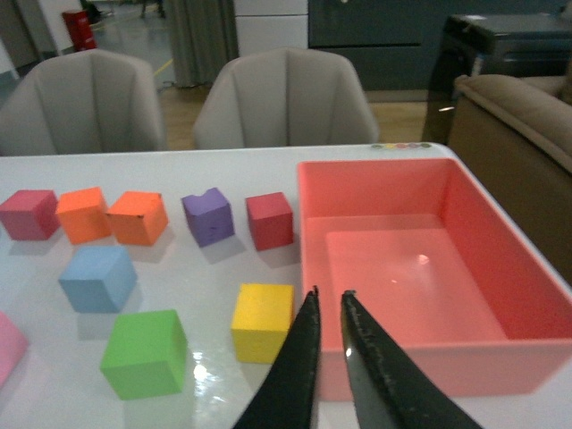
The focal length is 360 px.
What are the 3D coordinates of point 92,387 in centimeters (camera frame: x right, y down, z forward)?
(-20.9, 18.2, 38.0)

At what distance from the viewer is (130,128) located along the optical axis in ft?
3.152

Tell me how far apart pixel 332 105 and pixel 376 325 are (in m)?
0.967

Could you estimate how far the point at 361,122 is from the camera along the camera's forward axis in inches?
36.83

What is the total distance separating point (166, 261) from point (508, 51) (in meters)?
1.866

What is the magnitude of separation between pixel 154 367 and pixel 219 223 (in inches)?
9.79

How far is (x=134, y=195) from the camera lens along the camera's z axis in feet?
1.844

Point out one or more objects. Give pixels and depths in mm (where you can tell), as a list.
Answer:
- yellow cube (264, 320): 364 mm
- red bin (500, 358)

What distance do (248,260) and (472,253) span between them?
0.315 metres

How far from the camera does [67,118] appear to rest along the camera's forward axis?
98.5cm

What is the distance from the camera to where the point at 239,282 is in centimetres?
49.6

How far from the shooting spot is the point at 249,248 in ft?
1.814

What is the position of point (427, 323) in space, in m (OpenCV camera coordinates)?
(0.172, 0.127, 0.432)

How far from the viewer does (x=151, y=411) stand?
35.8 centimetres

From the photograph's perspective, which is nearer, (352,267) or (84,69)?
(352,267)

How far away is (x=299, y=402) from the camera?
0.062 meters

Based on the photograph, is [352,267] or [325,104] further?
[325,104]

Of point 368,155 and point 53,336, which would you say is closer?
point 53,336
